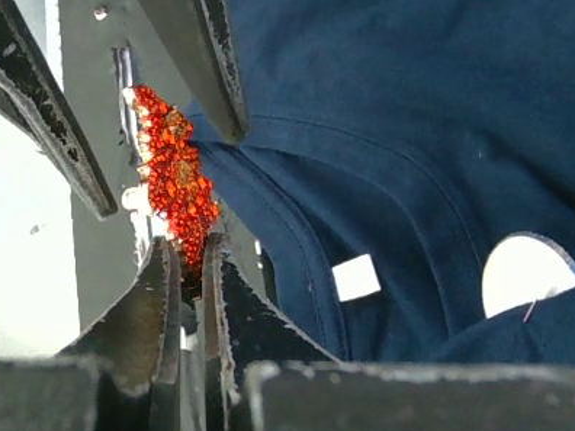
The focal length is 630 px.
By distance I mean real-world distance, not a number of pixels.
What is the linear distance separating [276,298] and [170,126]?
0.512 ft

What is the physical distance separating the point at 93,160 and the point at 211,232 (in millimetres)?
33

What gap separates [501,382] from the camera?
36 millimetres

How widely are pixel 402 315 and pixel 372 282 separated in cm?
1.6

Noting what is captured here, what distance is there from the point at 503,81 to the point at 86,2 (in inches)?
9.72

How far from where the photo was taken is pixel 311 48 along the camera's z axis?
0.28 meters

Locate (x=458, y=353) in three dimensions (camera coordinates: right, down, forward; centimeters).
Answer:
(5.0, 4.1, 20.1)

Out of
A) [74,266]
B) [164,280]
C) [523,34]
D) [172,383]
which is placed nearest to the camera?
[172,383]

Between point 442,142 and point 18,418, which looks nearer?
point 18,418

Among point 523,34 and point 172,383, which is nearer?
point 172,383

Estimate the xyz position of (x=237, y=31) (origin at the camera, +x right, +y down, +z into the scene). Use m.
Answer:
(-0.025, -0.090, 0.300)

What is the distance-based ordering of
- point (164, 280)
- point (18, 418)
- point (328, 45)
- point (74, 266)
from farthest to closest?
point (74, 266)
point (328, 45)
point (164, 280)
point (18, 418)

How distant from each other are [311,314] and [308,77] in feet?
0.34

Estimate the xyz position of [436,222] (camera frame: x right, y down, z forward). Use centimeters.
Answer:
(5.3, 0.2, 23.9)

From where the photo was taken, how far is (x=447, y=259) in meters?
0.24

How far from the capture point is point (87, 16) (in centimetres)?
35.9

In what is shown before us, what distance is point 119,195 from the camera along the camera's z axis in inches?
12.74

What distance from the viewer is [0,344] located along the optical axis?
13.85 inches

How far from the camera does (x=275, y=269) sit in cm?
26.9

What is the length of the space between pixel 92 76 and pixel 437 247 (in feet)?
0.72

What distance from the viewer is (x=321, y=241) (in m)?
0.26

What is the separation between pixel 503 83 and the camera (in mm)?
238
